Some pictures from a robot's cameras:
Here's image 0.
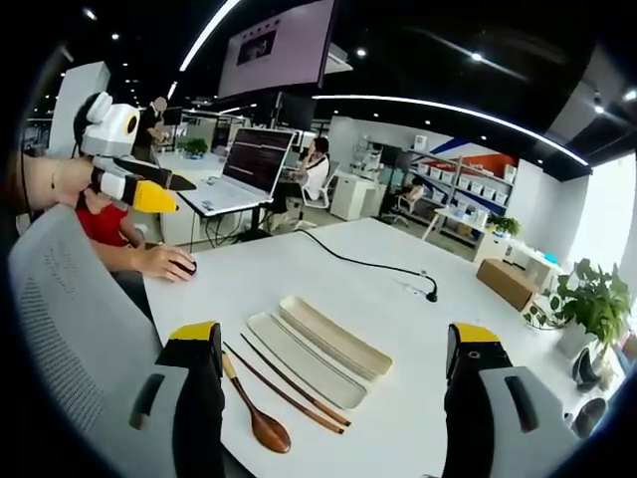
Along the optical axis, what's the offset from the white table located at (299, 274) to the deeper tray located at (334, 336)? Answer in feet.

-0.6

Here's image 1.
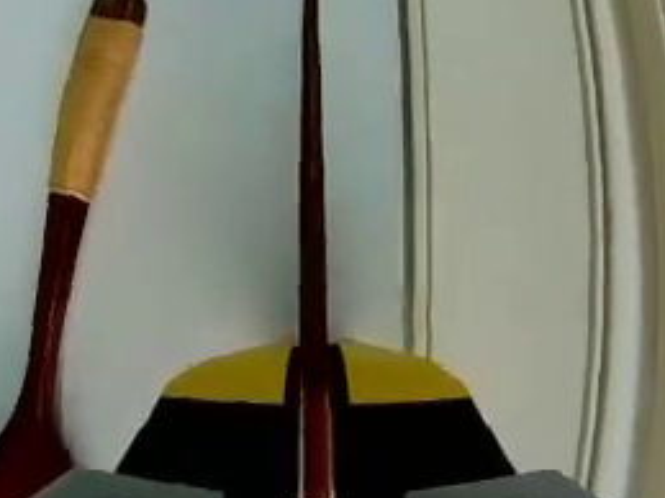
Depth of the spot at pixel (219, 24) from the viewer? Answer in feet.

0.4

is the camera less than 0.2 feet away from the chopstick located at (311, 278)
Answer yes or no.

no

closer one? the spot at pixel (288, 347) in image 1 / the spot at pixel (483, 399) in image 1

spot at pixel (288, 347) in image 1

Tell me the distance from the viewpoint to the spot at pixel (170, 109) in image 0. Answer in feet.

9.9

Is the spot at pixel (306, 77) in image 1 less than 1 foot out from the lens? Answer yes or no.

yes

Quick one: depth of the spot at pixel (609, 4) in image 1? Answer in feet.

0.4

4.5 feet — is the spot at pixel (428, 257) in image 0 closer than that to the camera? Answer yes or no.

yes

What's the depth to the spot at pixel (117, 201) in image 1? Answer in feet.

0.4

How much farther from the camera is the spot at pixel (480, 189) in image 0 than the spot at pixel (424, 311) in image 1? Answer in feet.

12.7

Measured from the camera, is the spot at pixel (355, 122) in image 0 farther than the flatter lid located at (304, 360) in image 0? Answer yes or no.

yes

